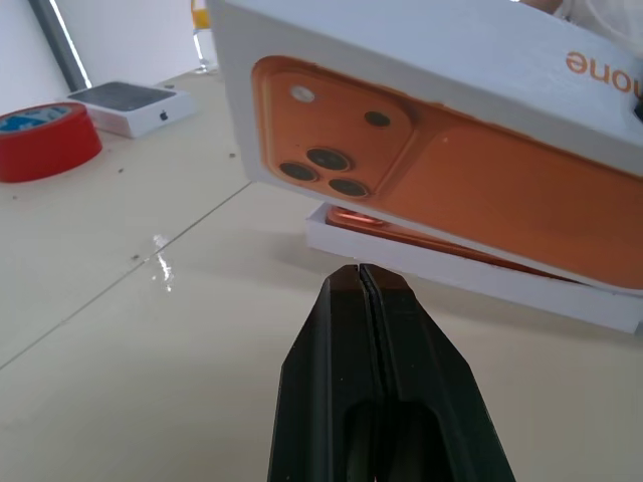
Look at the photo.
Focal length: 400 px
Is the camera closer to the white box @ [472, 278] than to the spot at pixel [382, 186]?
Nope.
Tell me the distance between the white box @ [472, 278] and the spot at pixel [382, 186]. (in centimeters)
8 centimeters.
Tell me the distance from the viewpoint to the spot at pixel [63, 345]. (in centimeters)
21 centimeters.
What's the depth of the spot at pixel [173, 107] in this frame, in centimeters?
49 centimeters.
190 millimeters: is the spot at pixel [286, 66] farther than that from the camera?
Nope.
